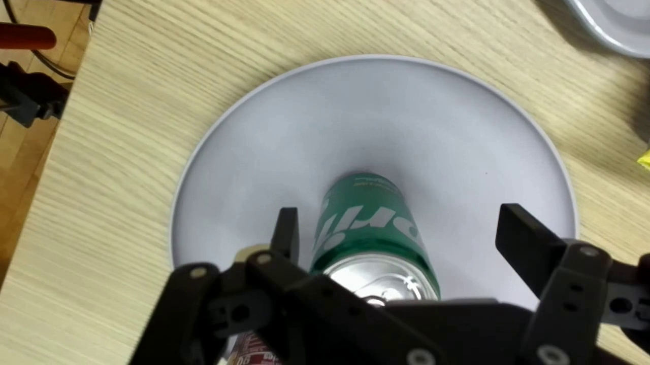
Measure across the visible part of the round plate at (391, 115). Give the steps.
True size ≈ 23.3 cm
Opposite edges: (195, 150), (572, 195)
Size in pixels = √((572 − 195)² + (195 − 150)²) = 380 px
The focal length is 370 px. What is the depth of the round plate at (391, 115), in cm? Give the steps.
Depth = focal length × true size / size in pixels = 370 × 23.3 / 380 = 22.7 cm
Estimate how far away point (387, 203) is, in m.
0.185
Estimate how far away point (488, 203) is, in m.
0.241
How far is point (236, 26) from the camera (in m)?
0.217
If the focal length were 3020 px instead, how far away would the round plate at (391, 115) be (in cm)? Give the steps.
Depth = focal length × true size / size in pixels = 3020 × 23.3 / 380 = 185.2 cm
